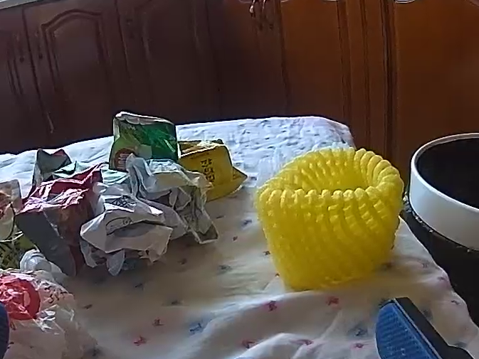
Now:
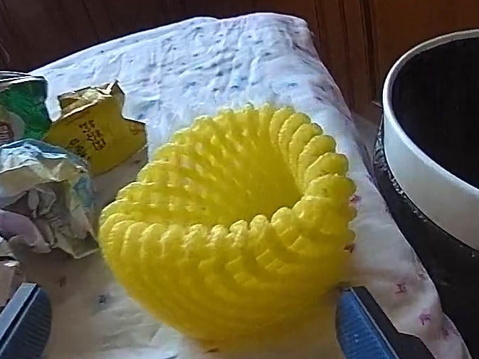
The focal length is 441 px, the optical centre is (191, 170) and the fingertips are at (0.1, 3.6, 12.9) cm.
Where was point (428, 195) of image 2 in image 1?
[440, 215]
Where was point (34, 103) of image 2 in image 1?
[168, 139]
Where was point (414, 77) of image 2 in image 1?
[432, 159]
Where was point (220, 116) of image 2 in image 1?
[324, 152]
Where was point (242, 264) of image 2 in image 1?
[351, 210]
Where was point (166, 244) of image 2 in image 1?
[311, 196]
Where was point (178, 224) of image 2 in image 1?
[313, 190]
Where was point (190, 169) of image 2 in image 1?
[311, 173]
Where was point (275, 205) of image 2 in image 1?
[365, 187]
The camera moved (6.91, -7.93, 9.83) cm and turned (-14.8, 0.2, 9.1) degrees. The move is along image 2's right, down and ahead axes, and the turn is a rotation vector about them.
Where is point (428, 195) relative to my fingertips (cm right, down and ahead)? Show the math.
In image 1: (440, 215)
Lens distortion: large, but it mostly cancels out here
Without the rotation = (440, 215) rotated by (14.8, -0.2, -9.1) degrees = (438, 60)
Shift in y = 60 - 195 = -135 px
Pixels from centre = 60 - 170 = -110 px
Depth = (focal length * move down - pixels from centre * move ahead) / shift = (441 * (-7.93) - (-110) * 9.83) / (-135) = (-3497.13 - (-1081.3)) / (-135) = -2415.83 / (-135) = 17.9 cm
Right of the camera ~ 10.7 cm
Down from the camera ~ 1.1 cm
From the fingertips = (right, down, depth) - fingertips = (10.7, 1.1, 17.9) - (0.1, 3.6, 12.9) = (10.6, -2.5, 5.0) cm
Between the fingers? no
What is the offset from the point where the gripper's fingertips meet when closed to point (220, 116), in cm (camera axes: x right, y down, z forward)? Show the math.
In image 1: (324, 152)
Lens distortion: small
Without the rotation = (324, 152) rotated by (14.8, -0.2, -9.1) degrees = (315, 12)
Shift in y = 12 - 116 = -104 px
Pixels from centre = 12 - 170 = -158 px
Depth = (focal length * move down - pixels from centre * move ahead) / shift = (441 * (-7.93) - (-158) * 9.83) / (-104) = (-3497.13 - (-1553.14)) / (-104) = -1943.99 / (-104) = 18.7 cm
Right of the camera = (x - centre x) * depth / focal length = (220 - 191) * 18.7 / 441 = 1.2 cm
Down from the camera = (y - centre y) * depth / focal length = (116 - 170) * 18.7 / 441 = -2.3 cm
From the fingertips = (right, down, depth) - fingertips = (1.2, -2.3, 18.7) - (0.1, 3.6, 12.9) = (1.1, -5.9, 5.8) cm
Between the fingers? no
